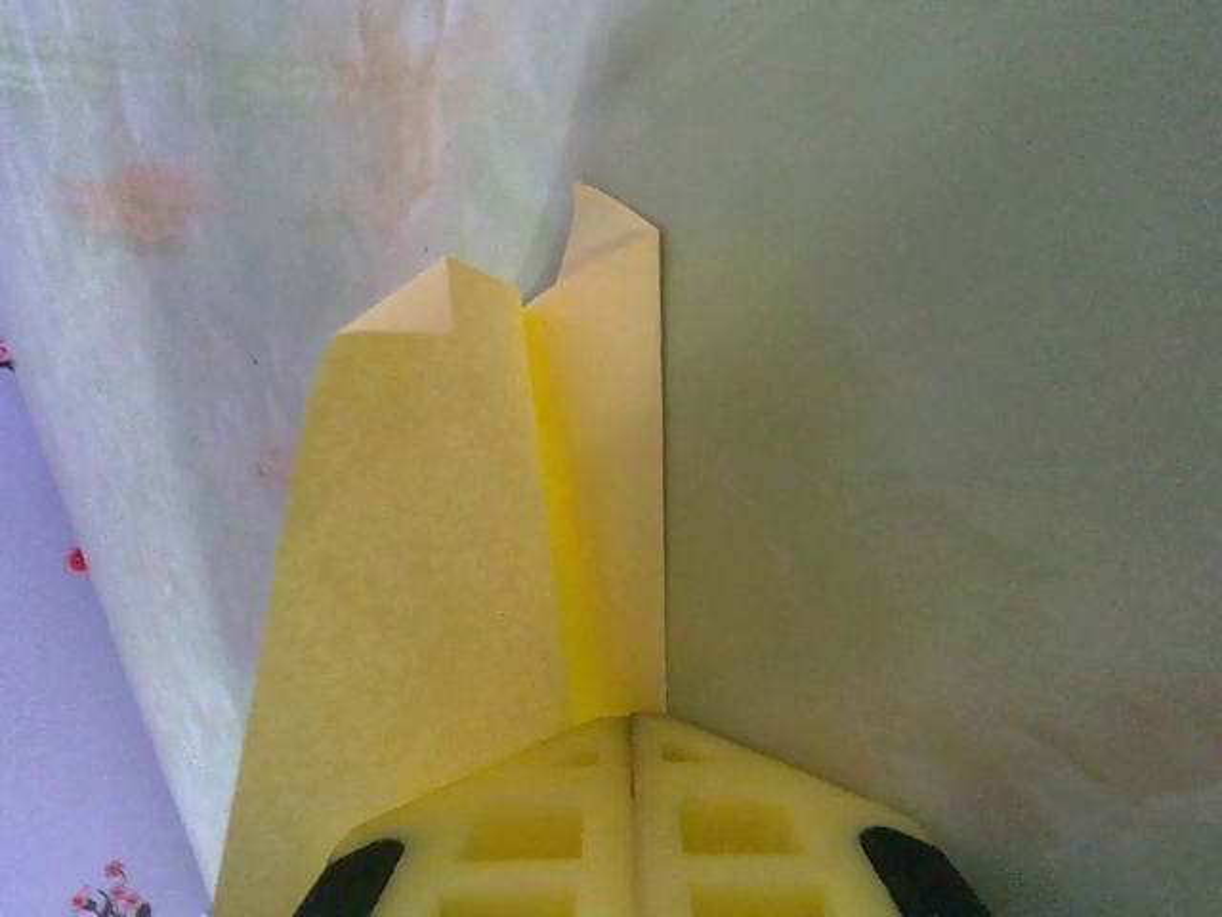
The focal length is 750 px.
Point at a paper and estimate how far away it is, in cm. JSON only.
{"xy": [422, 660], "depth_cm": 7.7}
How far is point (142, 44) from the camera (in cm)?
15.6
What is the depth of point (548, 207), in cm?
8.0
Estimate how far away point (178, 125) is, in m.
0.15
